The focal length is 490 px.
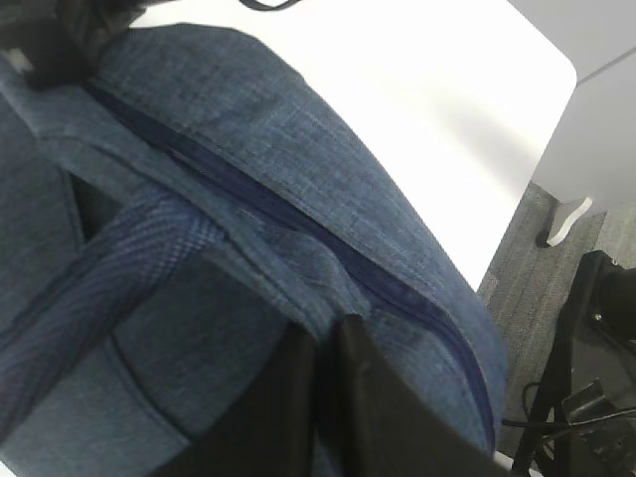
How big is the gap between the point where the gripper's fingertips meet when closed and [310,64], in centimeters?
43.7

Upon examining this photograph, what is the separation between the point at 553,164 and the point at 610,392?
111.4 cm

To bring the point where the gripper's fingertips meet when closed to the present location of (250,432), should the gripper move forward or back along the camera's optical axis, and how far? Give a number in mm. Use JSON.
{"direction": "back", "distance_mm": 49}

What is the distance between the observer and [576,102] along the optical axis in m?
1.258

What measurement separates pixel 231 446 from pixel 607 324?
0.587 metres

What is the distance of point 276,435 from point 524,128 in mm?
614

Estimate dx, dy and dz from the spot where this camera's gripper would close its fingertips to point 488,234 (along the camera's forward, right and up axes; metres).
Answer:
(0.422, 0.186, 0.019)

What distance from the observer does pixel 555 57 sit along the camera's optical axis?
0.670 m

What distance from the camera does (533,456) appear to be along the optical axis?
57.4 cm

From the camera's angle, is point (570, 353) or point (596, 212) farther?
point (596, 212)

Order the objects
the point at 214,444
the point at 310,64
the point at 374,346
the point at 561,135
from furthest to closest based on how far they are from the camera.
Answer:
the point at 561,135
the point at 310,64
the point at 374,346
the point at 214,444

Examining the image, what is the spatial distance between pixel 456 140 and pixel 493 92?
0.098 m

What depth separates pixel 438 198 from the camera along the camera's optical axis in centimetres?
52.7

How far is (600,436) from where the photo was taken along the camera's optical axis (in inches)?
21.08

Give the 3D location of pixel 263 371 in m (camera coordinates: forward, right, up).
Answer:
(0.093, -0.010, -0.028)

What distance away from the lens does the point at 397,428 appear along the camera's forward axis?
73mm

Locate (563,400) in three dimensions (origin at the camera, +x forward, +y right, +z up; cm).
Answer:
(52.8, 26.3, -19.1)

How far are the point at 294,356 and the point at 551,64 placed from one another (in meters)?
0.692

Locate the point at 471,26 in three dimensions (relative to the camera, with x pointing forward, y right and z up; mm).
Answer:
(621, 193, 247)

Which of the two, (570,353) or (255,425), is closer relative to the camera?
(255,425)

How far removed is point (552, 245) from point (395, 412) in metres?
1.728

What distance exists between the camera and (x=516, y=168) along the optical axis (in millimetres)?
584

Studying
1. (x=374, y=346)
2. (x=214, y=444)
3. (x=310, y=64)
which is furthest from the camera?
(x=310, y=64)

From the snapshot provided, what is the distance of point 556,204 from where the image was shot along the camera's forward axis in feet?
5.732

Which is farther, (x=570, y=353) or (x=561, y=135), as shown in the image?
(x=561, y=135)

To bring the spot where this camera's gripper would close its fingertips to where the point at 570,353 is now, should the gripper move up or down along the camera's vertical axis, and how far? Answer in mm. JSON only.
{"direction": "down", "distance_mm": 109}

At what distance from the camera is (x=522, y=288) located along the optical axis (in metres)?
1.582
